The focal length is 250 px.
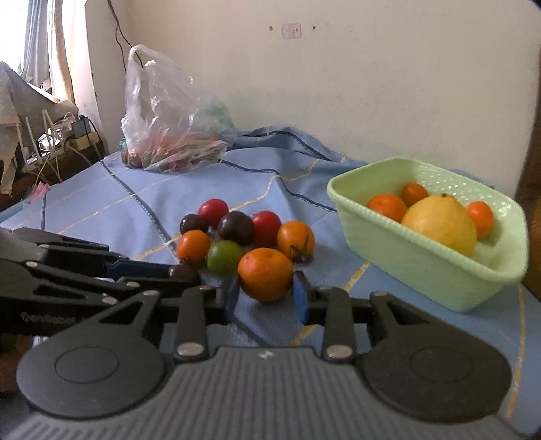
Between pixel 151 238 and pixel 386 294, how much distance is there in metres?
0.225

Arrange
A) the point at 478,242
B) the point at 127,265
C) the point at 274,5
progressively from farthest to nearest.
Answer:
the point at 274,5
the point at 478,242
the point at 127,265

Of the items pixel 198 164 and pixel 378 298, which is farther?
pixel 198 164

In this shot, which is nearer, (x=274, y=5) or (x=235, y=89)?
(x=274, y=5)

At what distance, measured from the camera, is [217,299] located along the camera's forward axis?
0.317ft

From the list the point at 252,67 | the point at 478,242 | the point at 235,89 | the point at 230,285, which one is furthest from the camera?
the point at 235,89

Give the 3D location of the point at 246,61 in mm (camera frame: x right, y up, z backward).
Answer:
(-33, 275, -381)

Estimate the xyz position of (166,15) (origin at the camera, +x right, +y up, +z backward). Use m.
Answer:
(-0.238, 0.487, -0.424)

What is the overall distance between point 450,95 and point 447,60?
1.77 inches

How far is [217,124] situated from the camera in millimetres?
412

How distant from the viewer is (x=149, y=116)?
0.385 meters

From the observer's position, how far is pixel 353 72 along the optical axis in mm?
285

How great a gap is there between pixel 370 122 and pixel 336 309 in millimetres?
305

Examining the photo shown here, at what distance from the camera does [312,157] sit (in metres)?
0.368

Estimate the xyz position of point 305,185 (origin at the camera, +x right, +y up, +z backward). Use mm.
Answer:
(51, 41, -320)

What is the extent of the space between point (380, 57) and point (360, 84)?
4.9 cm

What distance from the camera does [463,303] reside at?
12.3 centimetres

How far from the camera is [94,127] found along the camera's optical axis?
2.094 ft

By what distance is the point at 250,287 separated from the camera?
0.439ft

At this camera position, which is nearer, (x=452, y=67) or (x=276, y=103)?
(x=452, y=67)

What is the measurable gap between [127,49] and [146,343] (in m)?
0.828

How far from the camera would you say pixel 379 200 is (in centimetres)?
20.0

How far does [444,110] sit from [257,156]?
282 millimetres
